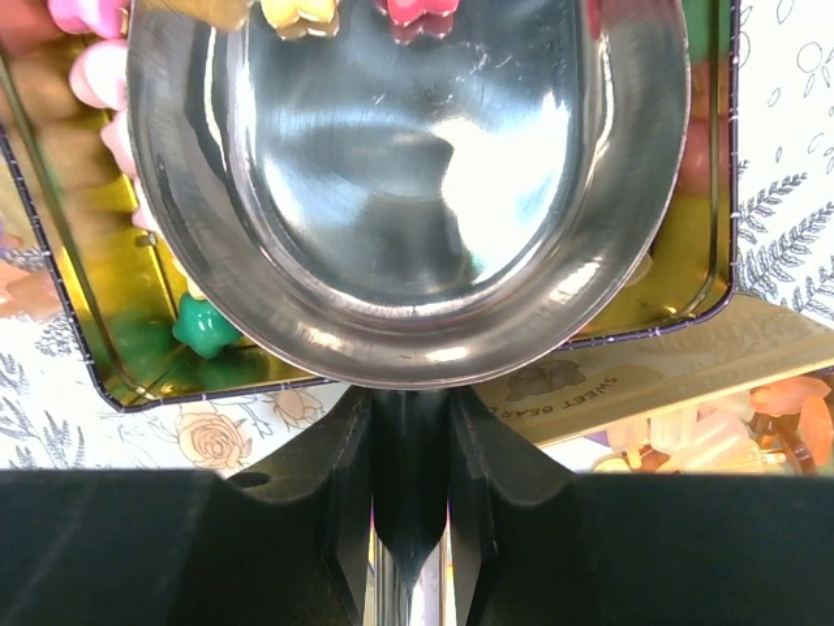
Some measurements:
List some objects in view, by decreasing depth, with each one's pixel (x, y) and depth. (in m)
1. pink plastic toy: [789, 395]; 0.163 m
2. cardboard box: [752, 342]; 0.150 m
3. pink plastic toy: [98, 77]; 0.143 m

